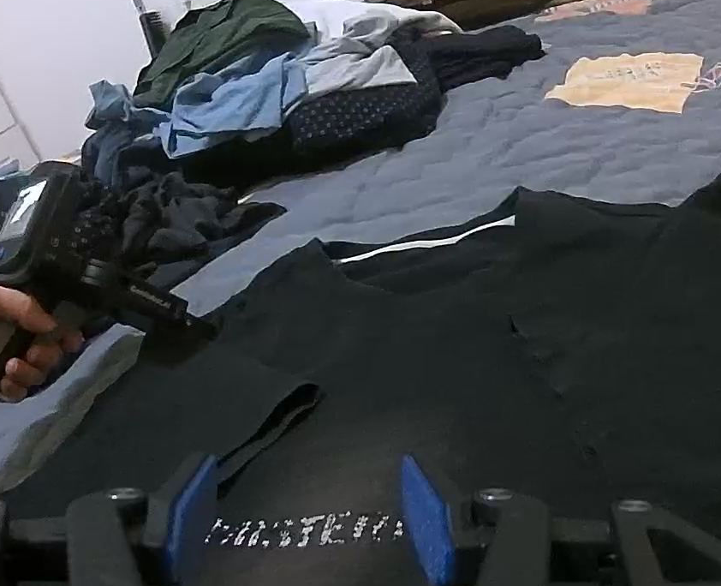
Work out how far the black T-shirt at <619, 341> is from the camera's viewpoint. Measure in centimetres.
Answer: approx. 32 centimetres
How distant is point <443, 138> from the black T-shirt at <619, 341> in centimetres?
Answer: approx. 46 centimetres
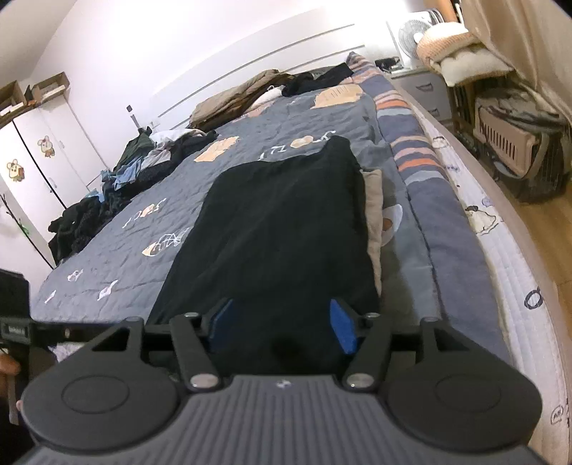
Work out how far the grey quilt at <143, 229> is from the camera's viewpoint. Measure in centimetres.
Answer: approx. 67 centimetres
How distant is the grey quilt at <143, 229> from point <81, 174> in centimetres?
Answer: approx. 242 centimetres
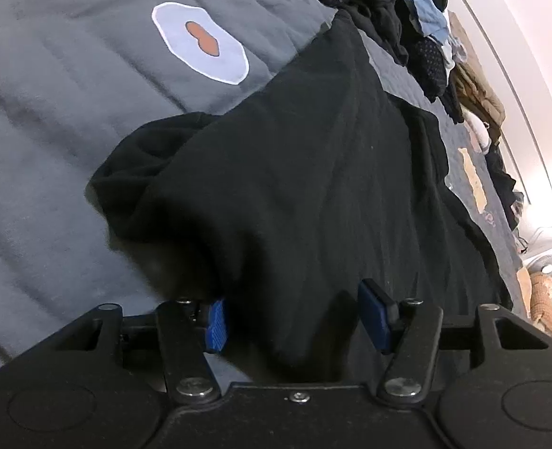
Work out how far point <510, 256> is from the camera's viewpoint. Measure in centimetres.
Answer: approx. 98 centimetres
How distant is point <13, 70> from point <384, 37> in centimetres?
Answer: approx. 59 centimetres
